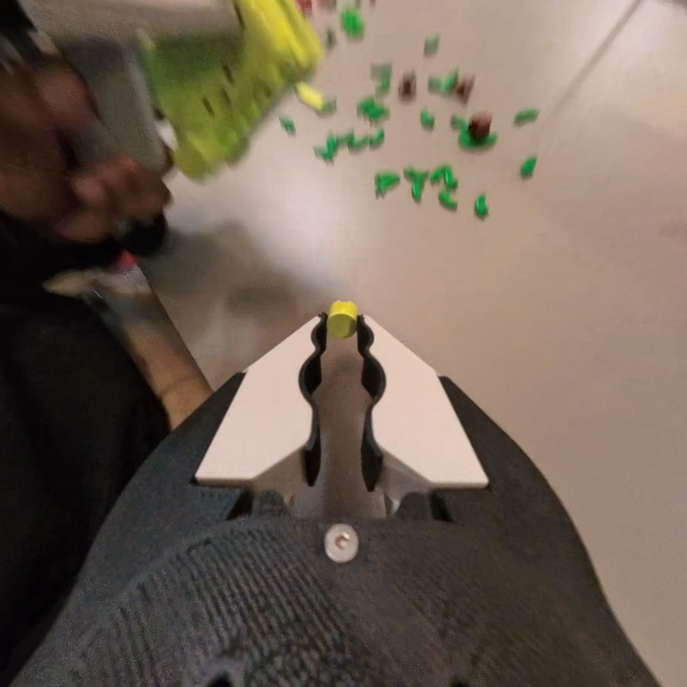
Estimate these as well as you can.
(1) What is the Euclidean distance between point (x=18, y=119) and point (x=409, y=181) (cm)? A rough figure will do. Tell me briefly.
Solution: Roughly 21 centimeters.
(2) How far is point (x=25, y=440) from me, looking through this camera (cm)? A rough figure will do. Tell me briefly.
Solution: Approximately 13 centimeters.
(3) Depth reading at point (x=337, y=29) (cm)? A rough figure will do. Tell me briefly.
Solution: 29 centimeters or so.
(4) Depth to point (x=152, y=135), please. Use cm. A rough figure will do. Answer in a sentence.
Solution: Its depth is about 12 centimeters.
(5) Checking: how far is point (x=570, y=477) from my camera right now (cm)? A rough figure will do. Tell me briefly.
Solution: 15 centimeters from the camera.
(6) Which is further off, point (x=615, y=523) or point (x=409, y=181)? Answer in a sentence.
Solution: Point (x=409, y=181) is farther.
